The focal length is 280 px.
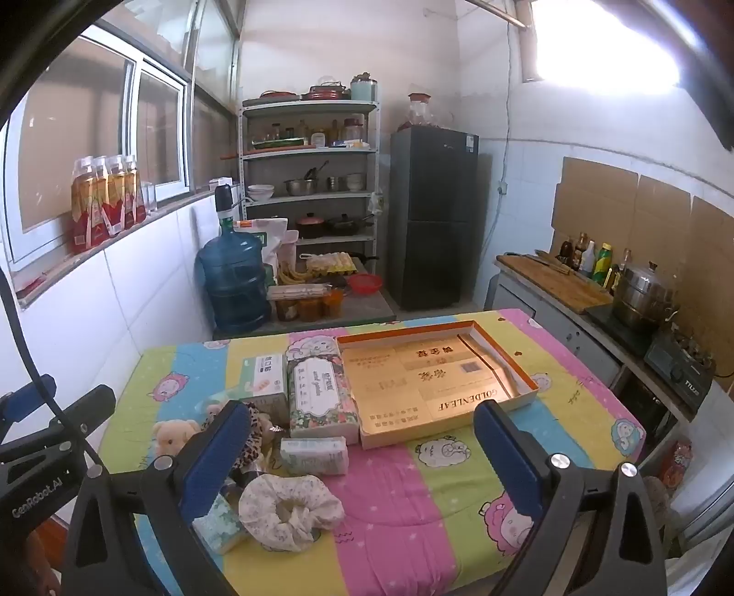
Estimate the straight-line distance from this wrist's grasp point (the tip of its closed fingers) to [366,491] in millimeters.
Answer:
238

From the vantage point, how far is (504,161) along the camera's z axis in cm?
170.7

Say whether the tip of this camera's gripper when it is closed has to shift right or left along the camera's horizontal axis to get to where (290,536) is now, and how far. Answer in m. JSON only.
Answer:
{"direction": "left", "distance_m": 0.075}

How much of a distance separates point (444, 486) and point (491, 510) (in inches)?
2.77

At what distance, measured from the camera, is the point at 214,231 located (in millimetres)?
1188

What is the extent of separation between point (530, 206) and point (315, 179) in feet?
5.212

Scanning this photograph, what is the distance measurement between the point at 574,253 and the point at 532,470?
1.723 meters

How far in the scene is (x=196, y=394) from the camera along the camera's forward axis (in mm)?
420

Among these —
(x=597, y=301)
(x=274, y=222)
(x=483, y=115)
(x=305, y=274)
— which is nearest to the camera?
(x=597, y=301)

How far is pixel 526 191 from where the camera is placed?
1581 millimetres

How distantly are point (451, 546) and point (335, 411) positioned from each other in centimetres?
22.1

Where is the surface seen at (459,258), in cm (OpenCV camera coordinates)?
(79.5, -51.2, 221.2)

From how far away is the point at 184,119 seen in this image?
0.821 meters

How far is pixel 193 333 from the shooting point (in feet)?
2.894

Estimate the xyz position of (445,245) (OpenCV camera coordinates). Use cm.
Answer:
(64.5, -59.4, 211.5)

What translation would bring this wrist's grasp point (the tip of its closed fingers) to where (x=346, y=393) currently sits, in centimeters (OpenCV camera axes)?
(-2.4, 6.2, 24.2)

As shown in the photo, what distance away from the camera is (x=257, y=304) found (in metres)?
1.124

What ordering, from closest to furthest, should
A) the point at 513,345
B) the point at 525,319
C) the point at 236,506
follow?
1. the point at 236,506
2. the point at 513,345
3. the point at 525,319

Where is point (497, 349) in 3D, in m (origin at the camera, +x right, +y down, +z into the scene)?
(0.258, 0.055, 0.499)

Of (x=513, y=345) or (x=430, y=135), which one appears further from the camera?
(x=430, y=135)

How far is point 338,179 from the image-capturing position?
82.27 inches

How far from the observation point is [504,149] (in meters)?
1.661

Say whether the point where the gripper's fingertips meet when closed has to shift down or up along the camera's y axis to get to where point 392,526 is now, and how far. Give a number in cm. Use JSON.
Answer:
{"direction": "down", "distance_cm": 19.6}

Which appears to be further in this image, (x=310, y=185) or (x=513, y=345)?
(x=310, y=185)

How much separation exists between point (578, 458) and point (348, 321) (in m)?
0.996

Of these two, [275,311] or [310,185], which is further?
[310,185]

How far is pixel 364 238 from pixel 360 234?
52mm
